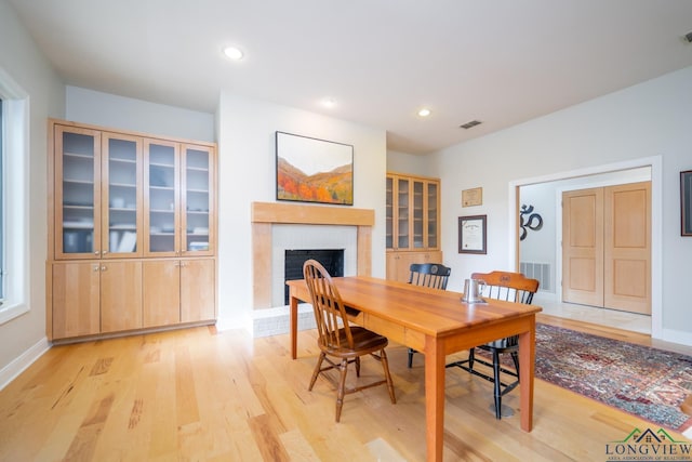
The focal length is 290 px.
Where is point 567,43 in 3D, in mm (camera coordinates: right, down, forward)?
(1908, -1614, 2520)

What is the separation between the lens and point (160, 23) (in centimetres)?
232

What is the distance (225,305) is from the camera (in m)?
3.41

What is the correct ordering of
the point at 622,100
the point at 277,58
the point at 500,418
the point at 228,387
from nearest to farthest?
the point at 500,418 < the point at 228,387 < the point at 277,58 < the point at 622,100

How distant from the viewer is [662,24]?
230cm

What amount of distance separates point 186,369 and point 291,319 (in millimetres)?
923

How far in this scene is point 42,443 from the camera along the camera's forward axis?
60.3 inches

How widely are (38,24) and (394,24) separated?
2850 mm

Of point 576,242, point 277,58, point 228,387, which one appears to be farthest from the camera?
point 576,242

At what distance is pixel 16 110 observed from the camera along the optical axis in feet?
7.82

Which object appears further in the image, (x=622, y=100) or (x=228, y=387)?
(x=622, y=100)

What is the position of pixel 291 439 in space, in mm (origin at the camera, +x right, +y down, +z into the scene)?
(-294, 1122, 1569)

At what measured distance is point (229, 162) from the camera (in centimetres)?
341

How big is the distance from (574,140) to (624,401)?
309 centimetres

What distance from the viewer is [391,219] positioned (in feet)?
16.4

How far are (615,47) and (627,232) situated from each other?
117 inches

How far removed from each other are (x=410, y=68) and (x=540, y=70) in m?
1.31

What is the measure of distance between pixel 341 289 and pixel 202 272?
2110 mm

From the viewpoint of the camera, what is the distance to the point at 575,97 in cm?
350

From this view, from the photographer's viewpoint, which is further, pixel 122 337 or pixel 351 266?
pixel 351 266

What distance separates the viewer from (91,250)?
3035 millimetres

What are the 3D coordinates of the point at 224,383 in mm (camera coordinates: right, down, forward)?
(-910, 1140, 2184)

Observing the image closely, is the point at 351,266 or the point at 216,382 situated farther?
the point at 351,266
